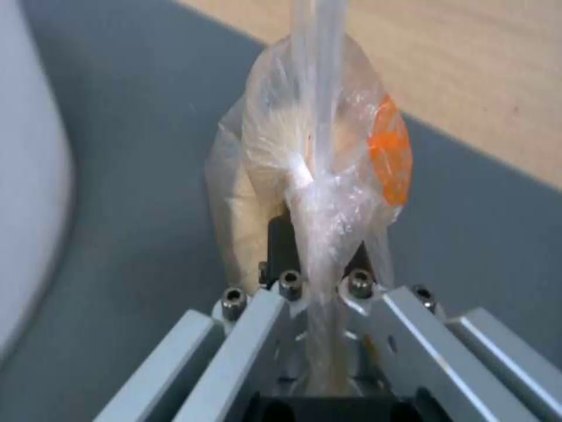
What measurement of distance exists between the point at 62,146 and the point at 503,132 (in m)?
0.290

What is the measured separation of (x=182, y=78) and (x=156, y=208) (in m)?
0.084

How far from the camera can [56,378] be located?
11.9 centimetres

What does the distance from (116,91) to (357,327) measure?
192 millimetres

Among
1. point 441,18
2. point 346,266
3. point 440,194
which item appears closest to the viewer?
point 346,266

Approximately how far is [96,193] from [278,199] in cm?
10.6

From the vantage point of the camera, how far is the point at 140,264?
0.142 m

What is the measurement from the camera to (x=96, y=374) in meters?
0.121

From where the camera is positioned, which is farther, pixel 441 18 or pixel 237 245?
pixel 441 18

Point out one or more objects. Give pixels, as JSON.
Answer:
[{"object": "knotted clear bag", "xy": [310, 176]}]

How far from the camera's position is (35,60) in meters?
0.201

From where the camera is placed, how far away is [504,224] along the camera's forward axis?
0.163 m

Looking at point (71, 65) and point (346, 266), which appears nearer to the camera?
point (346, 266)

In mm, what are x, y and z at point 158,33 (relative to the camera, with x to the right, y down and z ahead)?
(-97, -105, 223)

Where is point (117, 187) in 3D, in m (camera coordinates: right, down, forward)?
(-0.093, -0.010, 0.160)

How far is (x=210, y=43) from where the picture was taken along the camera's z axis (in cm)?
22.2

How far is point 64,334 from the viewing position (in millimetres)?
127

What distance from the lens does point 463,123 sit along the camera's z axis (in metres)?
0.200
